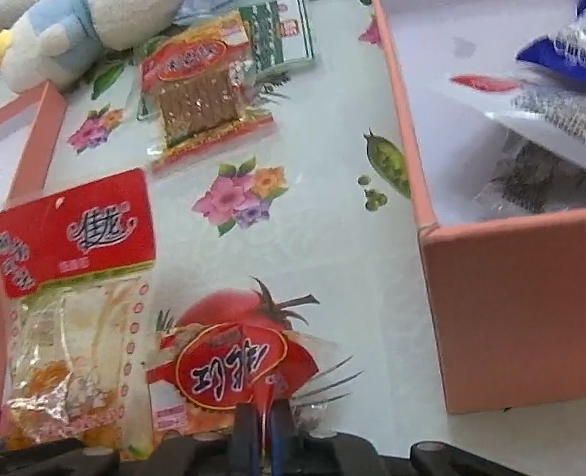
Is the small red packet at 233,366 at less than 20 cm from the camera? yes
Give the depth of point 447,87 relative to the camera. 21.0 cm
